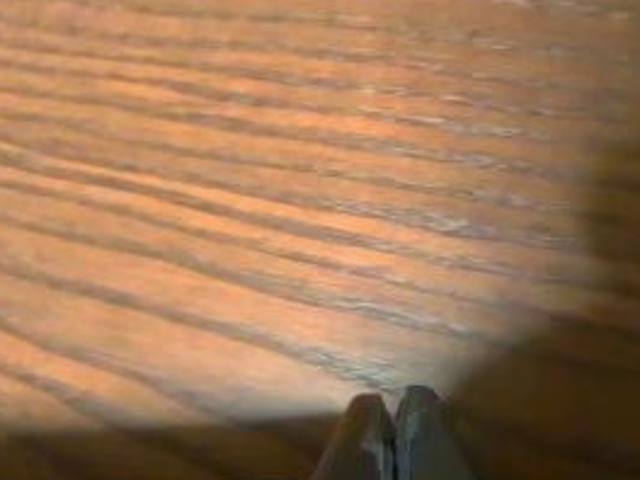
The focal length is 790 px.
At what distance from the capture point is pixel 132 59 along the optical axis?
193 mm

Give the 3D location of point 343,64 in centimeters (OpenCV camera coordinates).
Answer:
(0.5, -3.9, 17.1)

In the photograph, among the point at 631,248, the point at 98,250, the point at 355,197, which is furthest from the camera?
the point at 98,250

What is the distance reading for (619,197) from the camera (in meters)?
0.15

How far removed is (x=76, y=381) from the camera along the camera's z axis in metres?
0.20

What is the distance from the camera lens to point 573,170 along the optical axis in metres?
0.15

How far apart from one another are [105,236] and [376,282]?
6.9 cm

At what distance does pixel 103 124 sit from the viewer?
0.640 ft

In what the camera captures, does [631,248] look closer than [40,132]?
Yes

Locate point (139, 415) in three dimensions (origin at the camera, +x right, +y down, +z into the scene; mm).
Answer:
(-41, 40, 188)

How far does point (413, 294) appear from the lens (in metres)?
0.16

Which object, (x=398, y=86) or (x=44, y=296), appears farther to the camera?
(x=44, y=296)

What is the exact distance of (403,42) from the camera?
166 millimetres

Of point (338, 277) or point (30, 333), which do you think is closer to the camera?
point (338, 277)

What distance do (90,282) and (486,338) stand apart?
0.313 feet

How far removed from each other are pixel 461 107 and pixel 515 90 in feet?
0.04

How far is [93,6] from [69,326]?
0.08m

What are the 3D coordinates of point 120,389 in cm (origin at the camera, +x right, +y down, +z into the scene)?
(-4.6, 3.4, 19.1)

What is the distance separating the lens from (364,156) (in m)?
0.17

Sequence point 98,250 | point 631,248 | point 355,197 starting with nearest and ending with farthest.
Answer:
point 631,248, point 355,197, point 98,250

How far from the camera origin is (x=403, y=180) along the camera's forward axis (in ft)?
0.54

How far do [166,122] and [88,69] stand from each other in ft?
0.09

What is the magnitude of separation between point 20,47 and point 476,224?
128mm
